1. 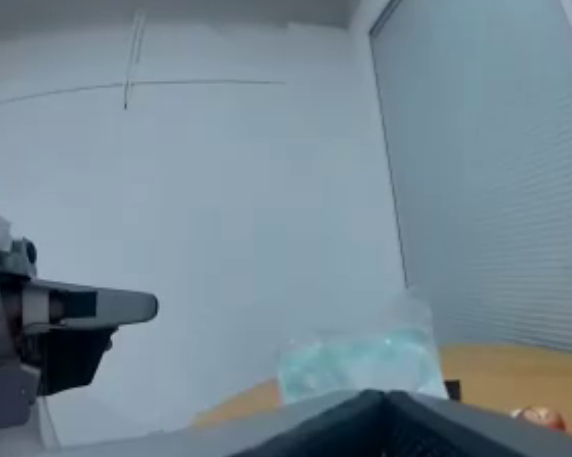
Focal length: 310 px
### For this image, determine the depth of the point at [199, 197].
roughly 1.58 m

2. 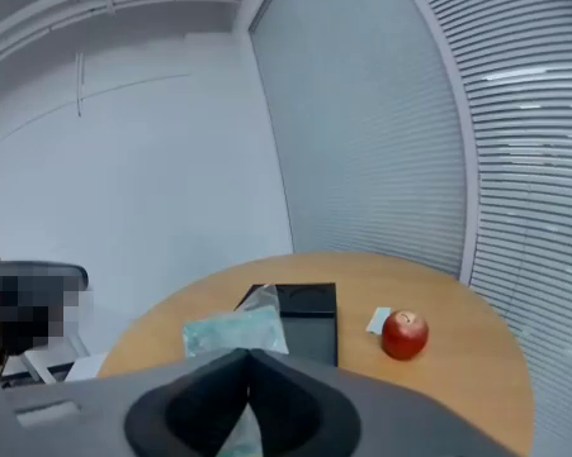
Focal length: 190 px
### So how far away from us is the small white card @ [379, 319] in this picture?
roughly 0.40 m

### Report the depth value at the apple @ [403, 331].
roughly 0.27 m

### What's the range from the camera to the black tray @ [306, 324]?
roughly 0.33 m

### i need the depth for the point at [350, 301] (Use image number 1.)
roughly 1.51 m

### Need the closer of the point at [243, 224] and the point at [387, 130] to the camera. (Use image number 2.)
the point at [387, 130]

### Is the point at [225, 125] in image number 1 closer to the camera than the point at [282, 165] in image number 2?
no

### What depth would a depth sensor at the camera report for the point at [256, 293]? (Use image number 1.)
roughly 1.50 m

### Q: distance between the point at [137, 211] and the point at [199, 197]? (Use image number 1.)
roughly 0.31 m

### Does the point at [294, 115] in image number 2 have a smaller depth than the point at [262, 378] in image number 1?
yes

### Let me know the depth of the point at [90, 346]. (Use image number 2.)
roughly 0.79 m

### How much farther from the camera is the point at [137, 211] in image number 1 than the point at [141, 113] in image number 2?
0.51 m

